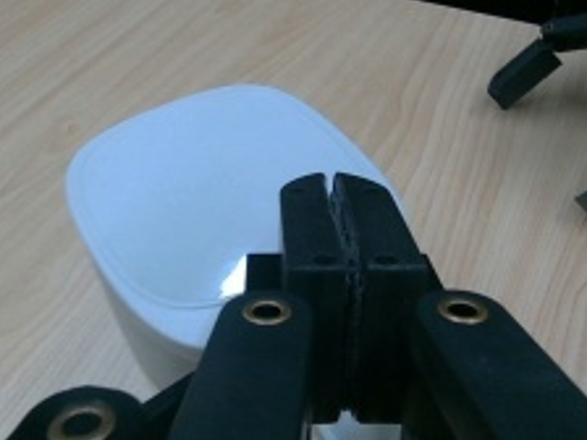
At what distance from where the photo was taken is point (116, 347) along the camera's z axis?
0.790 feet

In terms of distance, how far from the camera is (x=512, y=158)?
1.052ft

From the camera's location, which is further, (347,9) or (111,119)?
(347,9)

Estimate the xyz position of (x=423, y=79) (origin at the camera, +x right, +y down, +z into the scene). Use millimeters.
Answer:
(85, -92, 375)

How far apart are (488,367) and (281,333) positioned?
0.025 m

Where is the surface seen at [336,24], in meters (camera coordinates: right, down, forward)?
(0.032, -0.145, 0.425)

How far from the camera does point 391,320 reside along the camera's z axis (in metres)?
0.085

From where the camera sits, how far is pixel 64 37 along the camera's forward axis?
0.418 meters

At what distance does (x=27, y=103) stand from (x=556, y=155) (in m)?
0.324

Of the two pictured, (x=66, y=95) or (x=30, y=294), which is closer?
(x=30, y=294)

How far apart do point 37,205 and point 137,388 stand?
5.05 inches

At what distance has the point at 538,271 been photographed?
266 millimetres

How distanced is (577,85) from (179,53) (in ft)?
0.877

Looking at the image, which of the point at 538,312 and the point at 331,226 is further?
the point at 538,312

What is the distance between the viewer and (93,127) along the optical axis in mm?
346

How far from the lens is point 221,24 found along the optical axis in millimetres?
427

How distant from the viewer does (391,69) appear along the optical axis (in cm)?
38.5

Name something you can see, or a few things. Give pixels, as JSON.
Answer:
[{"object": "mug", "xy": [192, 208]}]
